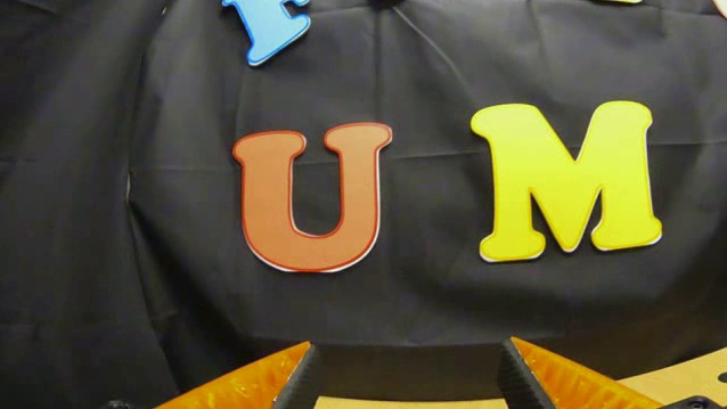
Estimate how far pixel (521, 88) lies from pixel (500, 127) in the physical scene. Roughly is fine. -> That's roughly 88mm.
Estimate how far pixel (598, 21) lies from pixel (340, 198) in the physical scene. Roughly is fine. -> That's roughly 618mm.
Estimate how far pixel (580, 403) lies from pixel (270, 286) in the physical scene. Roughly is fine. -> That's roughly 610mm.
Which has the lower depth value, pixel (270, 286) or pixel (580, 403)? -> Pixel (580, 403) sits closer.
What depth would a depth sensor at the camera report for pixel (598, 21)? Roughly is fine. -> It's 498mm away.
